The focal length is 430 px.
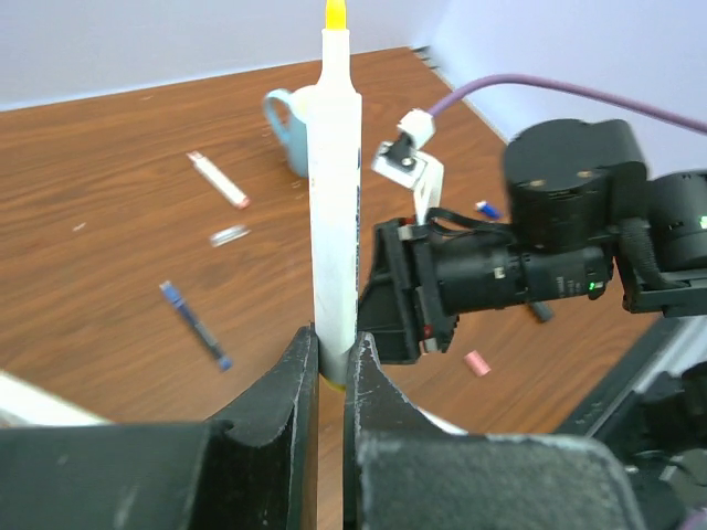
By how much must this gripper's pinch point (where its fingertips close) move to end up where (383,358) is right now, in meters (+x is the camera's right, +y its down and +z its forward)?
(0.025, 0.040, 0.164)

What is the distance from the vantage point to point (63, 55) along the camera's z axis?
52.9cm

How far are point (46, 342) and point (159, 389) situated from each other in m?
0.116

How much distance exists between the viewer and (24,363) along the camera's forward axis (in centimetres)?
39.5

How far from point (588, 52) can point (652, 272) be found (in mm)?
629

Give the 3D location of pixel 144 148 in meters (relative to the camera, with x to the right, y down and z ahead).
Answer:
(-0.286, -0.159, 0.564)

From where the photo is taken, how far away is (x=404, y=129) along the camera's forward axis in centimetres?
28.6

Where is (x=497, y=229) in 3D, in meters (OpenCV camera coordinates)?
(0.090, -0.026, 0.283)

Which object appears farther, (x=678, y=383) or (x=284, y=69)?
(x=284, y=69)

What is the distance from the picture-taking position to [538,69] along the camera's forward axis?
785mm

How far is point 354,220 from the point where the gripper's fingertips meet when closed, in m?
0.055

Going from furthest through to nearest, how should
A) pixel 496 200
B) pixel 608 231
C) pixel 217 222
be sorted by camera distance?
pixel 496 200
pixel 217 222
pixel 608 231

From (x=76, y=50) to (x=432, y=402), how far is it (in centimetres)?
61.2

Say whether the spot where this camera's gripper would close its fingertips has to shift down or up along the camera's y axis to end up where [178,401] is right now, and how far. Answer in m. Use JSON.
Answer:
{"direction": "down", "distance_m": 0.104}

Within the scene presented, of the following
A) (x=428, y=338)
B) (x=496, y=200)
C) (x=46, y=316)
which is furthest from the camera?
(x=496, y=200)

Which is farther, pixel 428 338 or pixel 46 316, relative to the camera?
pixel 46 316

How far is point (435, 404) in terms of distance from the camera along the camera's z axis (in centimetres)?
48.9

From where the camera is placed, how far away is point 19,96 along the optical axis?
0.536m

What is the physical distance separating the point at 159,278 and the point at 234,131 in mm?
263

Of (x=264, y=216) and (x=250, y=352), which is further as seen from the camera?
(x=264, y=216)

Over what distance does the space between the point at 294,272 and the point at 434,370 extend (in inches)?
8.13

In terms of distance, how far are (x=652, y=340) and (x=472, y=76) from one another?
608 millimetres

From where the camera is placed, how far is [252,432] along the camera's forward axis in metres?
0.069

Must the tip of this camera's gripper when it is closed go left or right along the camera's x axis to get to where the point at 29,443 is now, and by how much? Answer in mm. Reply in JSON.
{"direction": "left", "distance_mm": 17}

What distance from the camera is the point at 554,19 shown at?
28.78 inches

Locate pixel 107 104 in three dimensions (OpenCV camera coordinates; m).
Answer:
(-0.348, -0.226, 0.587)

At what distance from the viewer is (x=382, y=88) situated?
2.612 ft
